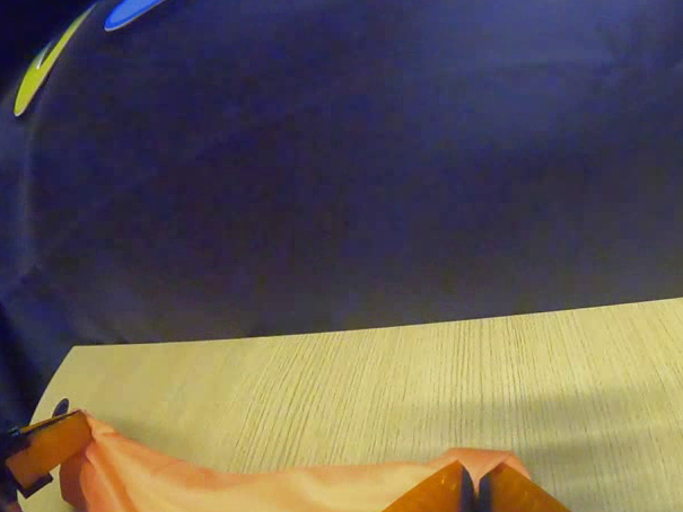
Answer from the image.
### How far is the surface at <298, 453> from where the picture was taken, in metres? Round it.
0.20 metres

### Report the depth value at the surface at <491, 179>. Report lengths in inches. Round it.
8 inches

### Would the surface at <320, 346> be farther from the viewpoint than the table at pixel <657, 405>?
yes

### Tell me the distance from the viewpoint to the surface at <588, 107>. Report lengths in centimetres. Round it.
15 centimetres

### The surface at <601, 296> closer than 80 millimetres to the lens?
no

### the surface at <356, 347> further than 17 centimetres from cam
yes

